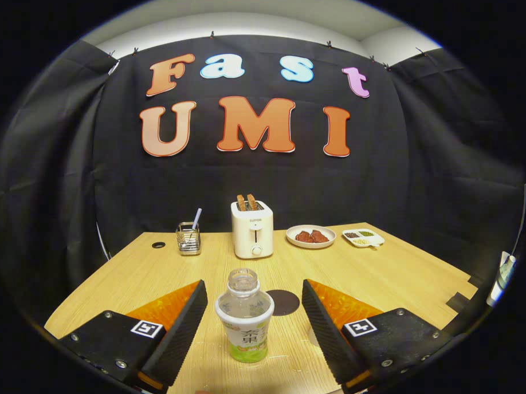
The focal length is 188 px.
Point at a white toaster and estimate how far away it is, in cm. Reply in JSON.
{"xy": [252, 238], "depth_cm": 50.2}
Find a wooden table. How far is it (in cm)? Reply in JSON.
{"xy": [394, 274], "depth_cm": 38.1}
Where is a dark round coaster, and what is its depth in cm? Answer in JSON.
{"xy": [284, 302], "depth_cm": 34.5}
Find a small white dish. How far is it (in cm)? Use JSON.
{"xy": [362, 239], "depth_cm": 61.0}
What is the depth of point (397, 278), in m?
0.359
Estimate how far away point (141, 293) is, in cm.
32.7
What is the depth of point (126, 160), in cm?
67.8
